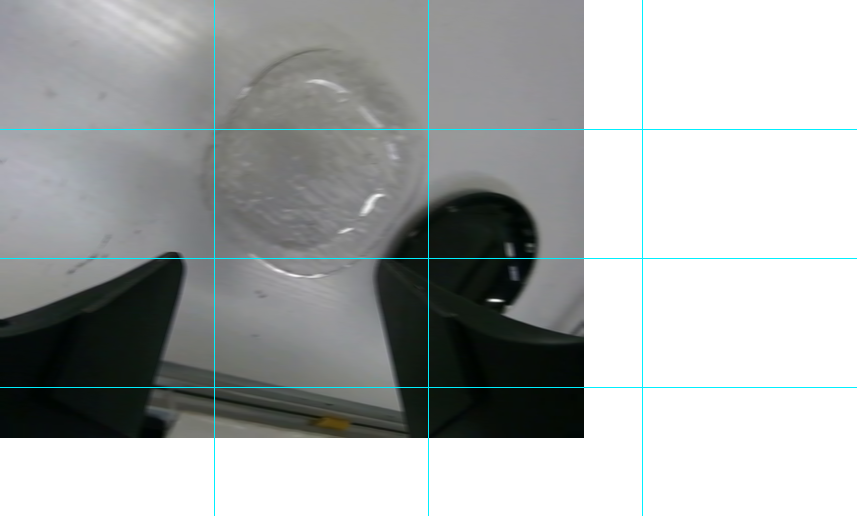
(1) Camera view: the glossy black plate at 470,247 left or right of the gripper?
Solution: right
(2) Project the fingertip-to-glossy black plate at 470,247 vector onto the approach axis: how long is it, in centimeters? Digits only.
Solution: 10.0
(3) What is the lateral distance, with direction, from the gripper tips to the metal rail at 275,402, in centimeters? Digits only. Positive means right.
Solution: -1.0
